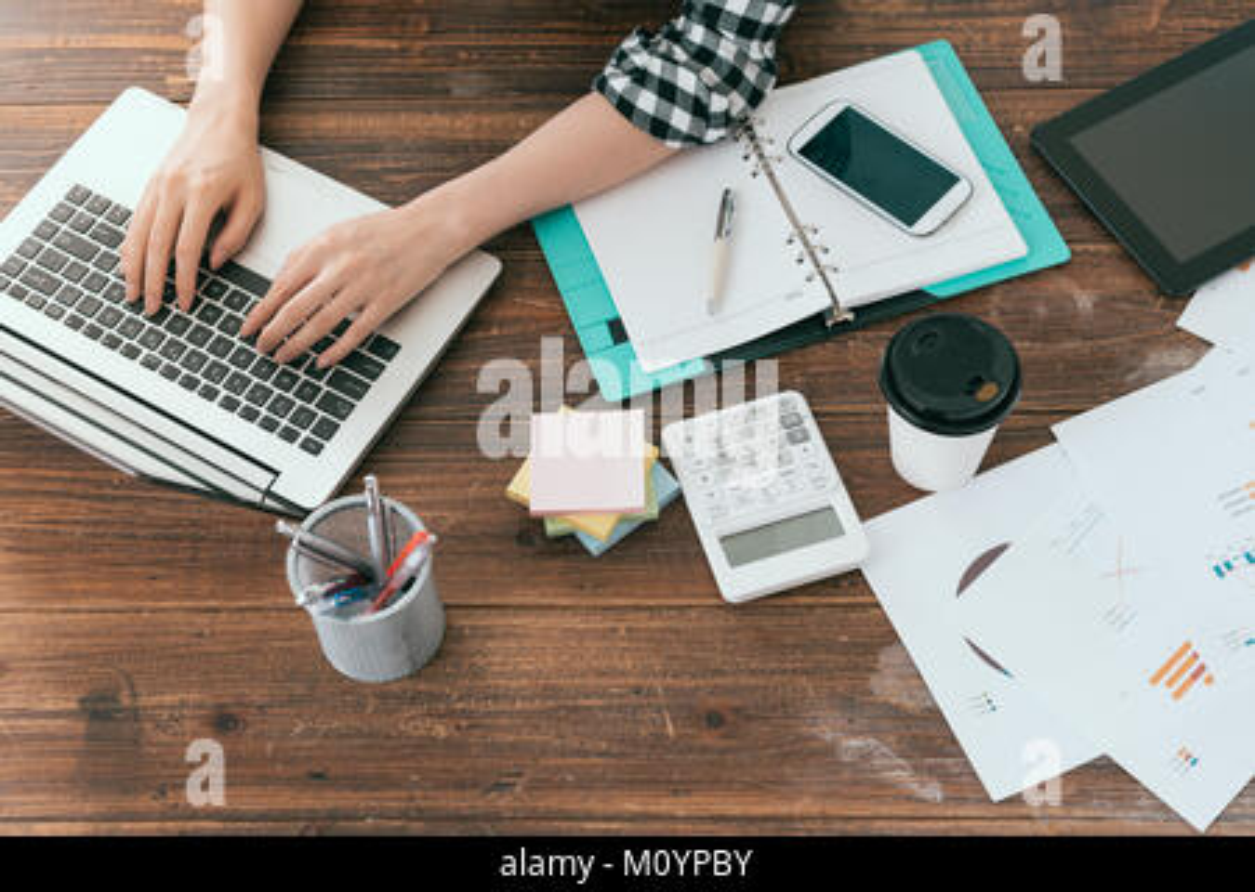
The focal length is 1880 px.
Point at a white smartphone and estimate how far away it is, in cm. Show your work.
Position in the image: (879, 168)
Endpoints: (804, 124), (955, 210)
Size in pixels = √((955 − 804)² + (210 − 124)²) = 174 px
True size ≈ 12.3 cm
Depth = focal length × true size ÷ size in pixels = 1880 × 12.3 ÷ 174 = 132.9 cm
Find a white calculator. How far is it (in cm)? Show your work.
Position in the image: (765, 497)
Endpoints: (715, 413), (812, 581)
Size in pixels = √((812 − 715)² + (581 − 413)²) = 194 px
True size ≈ 12.8 cm
Depth = focal length × true size ÷ size in pixels = 1880 × 12.8 ÷ 194 = 124.0 cm
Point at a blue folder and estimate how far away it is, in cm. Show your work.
Position in the image: (612, 330)
Endpoints: (578, 330), (1030, 185)
Size in pixels = √((1030 − 578)² + (330 − 185)²) = 475 px
True size ≈ 33.5 cm
Depth = focal length × true size ÷ size in pixels = 1880 × 33.5 ÷ 475 = 132.6 cm
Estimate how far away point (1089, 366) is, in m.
1.287
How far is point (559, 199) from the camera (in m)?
1.335
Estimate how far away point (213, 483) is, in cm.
124.4
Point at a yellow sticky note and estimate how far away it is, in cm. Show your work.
Position in the image: (575, 519)
Endpoints: (506, 497), (648, 480)
Size in pixels = √((648 − 506)² + (497 − 480)²) = 143 px
True size ≈ 9.3 cm
Depth = focal length × true size ÷ size in pixels = 1880 × 9.3 ÷ 143 = 122.3 cm
